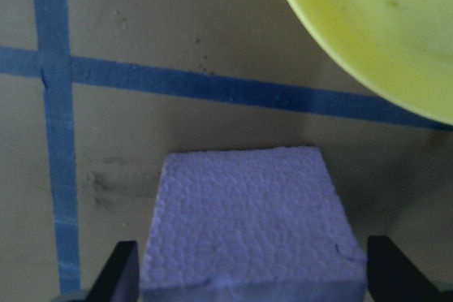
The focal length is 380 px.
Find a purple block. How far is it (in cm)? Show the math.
Position in the image: (249, 225)
Opposite edges: (152, 224), (348, 224)
Size in the image = 348 - 152 = 196 px
Real size ≈ 5.8 cm
Depth = focal length · real size / size in the image = 380 · 5.8 / 196 = 11.2 cm
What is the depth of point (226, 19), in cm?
11.8
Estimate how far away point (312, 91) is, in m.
0.131
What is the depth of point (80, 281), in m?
0.181
